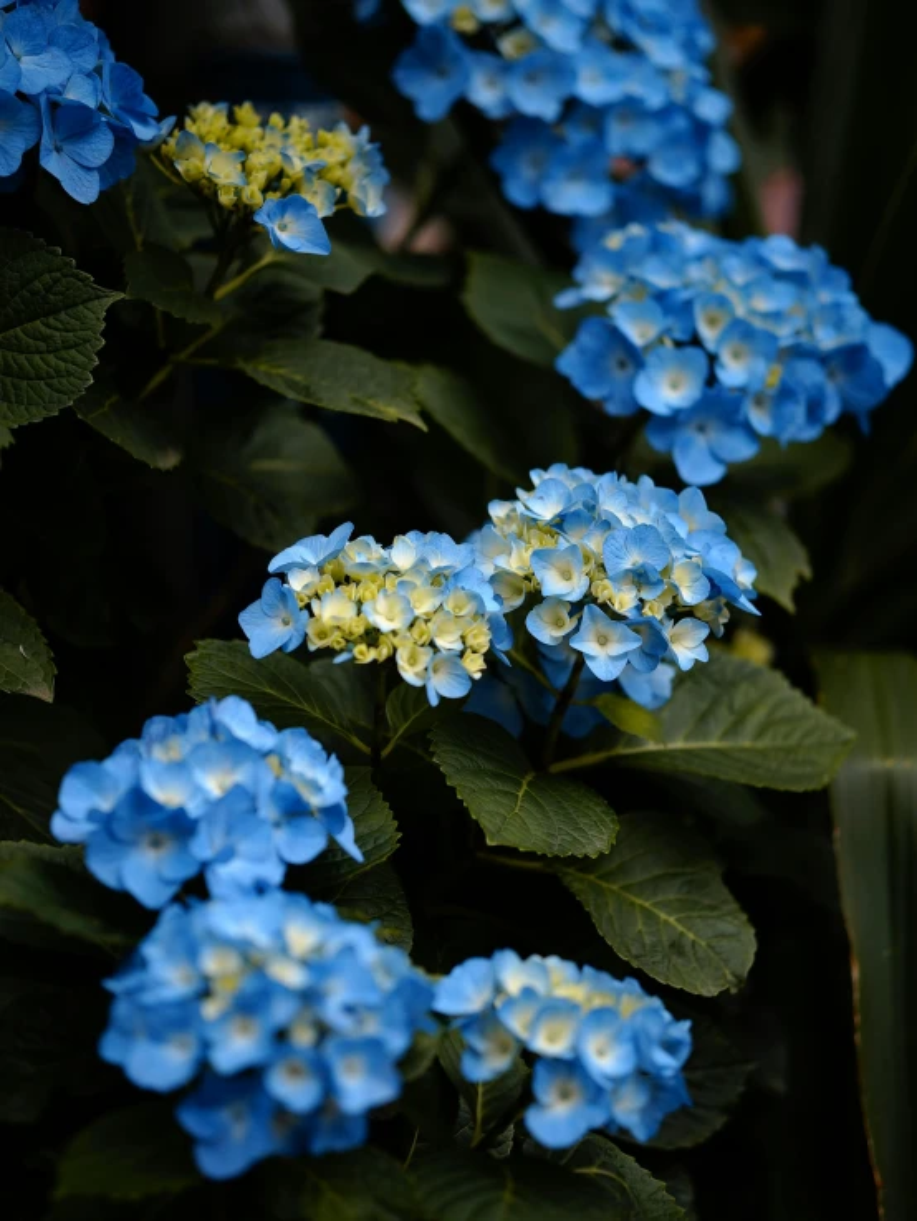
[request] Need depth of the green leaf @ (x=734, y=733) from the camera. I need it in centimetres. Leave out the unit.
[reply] 76.3
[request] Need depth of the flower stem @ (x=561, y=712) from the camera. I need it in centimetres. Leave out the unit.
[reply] 71.2
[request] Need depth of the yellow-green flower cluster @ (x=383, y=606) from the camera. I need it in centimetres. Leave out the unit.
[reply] 63.1
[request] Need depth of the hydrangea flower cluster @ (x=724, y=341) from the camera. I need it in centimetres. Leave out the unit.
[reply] 79.6
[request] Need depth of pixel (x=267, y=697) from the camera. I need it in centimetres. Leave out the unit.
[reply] 67.6
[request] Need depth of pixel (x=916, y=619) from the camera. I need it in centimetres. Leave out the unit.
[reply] 103.6
